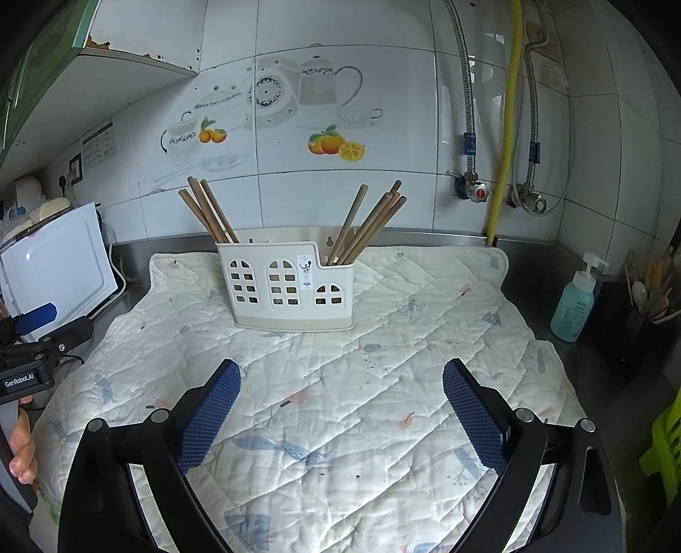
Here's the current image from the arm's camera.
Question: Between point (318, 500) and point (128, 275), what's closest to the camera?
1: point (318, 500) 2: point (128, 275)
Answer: 1

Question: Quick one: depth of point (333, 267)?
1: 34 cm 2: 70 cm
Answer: 1

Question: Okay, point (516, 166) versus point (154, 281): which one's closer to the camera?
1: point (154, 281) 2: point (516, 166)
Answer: 2

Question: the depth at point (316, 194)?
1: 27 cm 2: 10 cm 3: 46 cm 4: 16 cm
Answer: 3

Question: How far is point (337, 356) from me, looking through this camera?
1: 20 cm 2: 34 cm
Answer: 2

